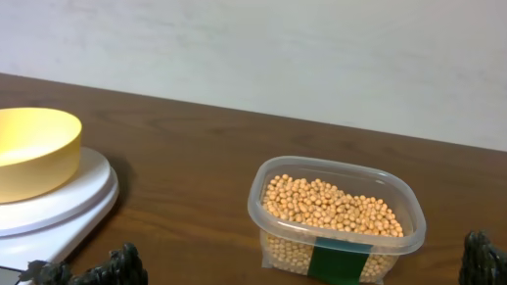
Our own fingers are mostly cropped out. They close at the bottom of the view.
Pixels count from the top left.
1. Left or right: which way must the jaws travel to line up with the pale yellow-green bowl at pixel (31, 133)?
Left
2. Where does the white scale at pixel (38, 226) sit laterally compared with the fingertips?
22.0 cm to the left
3. fingertips to the white scale, forward component along the tool axis only?
14.7 cm
4. Robot, how far forward along the approach axis is the pale yellow-green bowl from your fingertips?
23.8 cm
